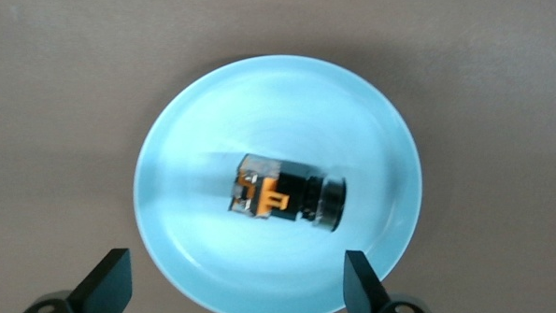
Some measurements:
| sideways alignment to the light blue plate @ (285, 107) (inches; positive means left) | -1 |
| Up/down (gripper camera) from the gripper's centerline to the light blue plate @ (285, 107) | up |
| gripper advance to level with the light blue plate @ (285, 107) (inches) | 3 |
